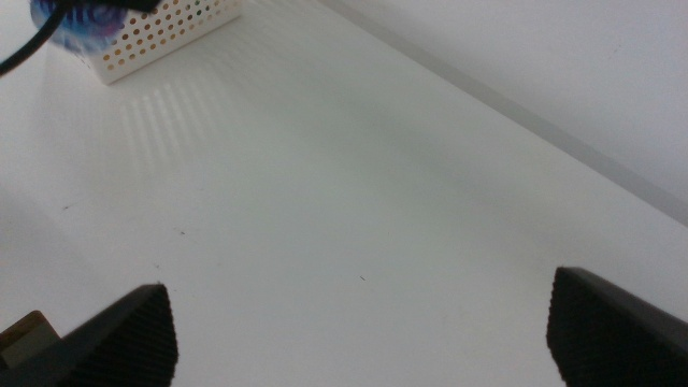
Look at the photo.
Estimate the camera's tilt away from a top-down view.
approximately 33°

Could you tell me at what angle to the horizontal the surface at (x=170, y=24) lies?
approximately 88°

